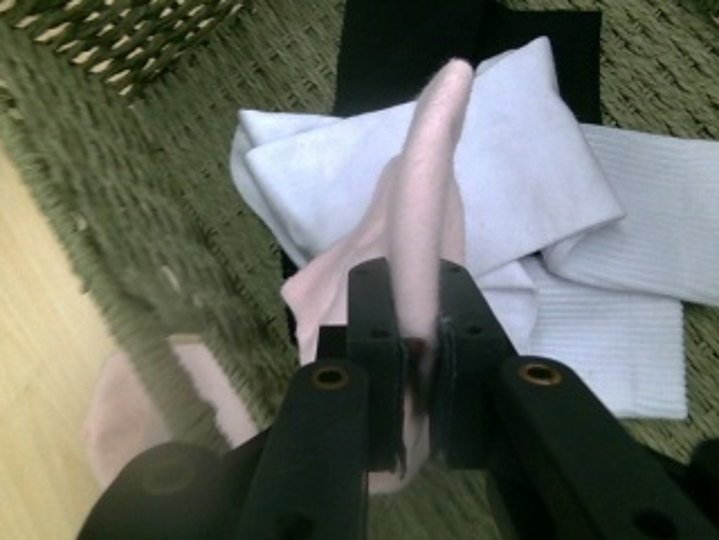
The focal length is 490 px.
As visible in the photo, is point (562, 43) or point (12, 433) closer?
point (562, 43)

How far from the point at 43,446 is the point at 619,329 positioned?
0.29 metres

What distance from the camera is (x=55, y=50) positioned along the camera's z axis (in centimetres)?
20.9

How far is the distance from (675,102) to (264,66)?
195mm

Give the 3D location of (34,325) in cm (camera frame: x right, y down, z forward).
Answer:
(-18.2, 3.1, 27.2)

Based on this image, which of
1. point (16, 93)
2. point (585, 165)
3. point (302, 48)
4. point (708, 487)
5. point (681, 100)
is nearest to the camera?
point (708, 487)

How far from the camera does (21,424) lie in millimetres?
268

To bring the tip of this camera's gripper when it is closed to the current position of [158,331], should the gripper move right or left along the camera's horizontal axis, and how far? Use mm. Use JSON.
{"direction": "left", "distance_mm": 67}

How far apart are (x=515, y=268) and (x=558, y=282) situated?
22 mm

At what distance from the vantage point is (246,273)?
0.24m

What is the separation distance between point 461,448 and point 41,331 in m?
0.27

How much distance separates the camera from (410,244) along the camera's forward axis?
0.339 feet

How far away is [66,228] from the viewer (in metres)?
0.14

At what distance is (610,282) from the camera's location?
19.7 cm

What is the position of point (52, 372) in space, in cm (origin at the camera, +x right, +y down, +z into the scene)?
(-16.9, 5.6, 26.7)

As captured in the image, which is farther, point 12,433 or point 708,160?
point 12,433

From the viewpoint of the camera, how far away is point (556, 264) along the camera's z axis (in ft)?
0.64

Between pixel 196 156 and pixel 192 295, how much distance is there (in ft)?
0.34

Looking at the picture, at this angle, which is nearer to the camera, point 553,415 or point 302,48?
point 553,415

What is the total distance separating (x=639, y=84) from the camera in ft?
0.72

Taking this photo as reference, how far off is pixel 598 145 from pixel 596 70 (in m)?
0.04

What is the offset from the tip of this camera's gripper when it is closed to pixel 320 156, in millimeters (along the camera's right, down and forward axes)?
(-26, -54, 91)

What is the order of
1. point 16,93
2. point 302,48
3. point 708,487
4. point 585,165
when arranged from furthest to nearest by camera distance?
point 302,48, point 585,165, point 16,93, point 708,487

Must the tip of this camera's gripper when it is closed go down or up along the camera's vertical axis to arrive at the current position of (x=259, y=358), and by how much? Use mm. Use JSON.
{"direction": "down", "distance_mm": 30}

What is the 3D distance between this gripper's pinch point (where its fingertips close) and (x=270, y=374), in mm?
103

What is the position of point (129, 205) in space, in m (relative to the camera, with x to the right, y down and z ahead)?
(-0.086, -0.024, 0.182)

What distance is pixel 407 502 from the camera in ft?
0.71
